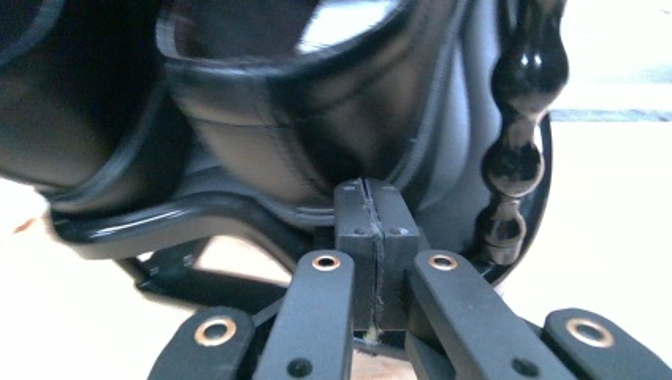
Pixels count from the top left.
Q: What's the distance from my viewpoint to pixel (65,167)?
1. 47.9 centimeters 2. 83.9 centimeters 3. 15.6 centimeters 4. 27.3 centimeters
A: 3
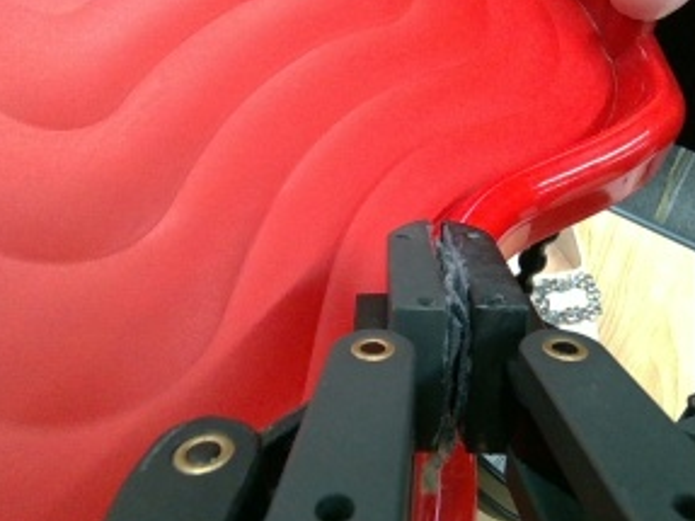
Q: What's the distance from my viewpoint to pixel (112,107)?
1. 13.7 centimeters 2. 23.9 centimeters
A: 1
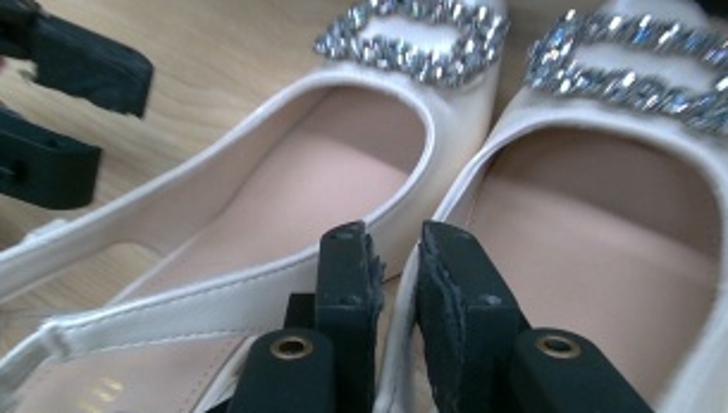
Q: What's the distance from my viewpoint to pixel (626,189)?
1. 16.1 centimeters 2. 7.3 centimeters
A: 1
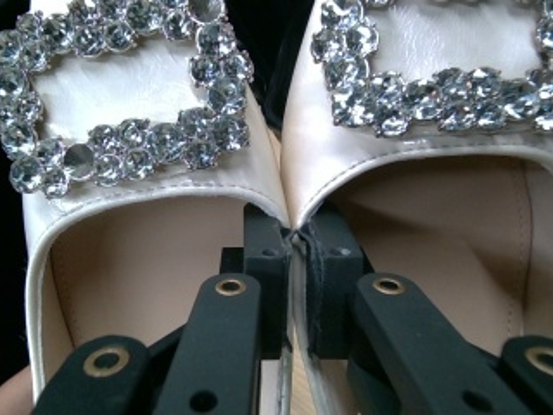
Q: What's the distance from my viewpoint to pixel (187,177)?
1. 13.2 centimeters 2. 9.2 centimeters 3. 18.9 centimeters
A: 2
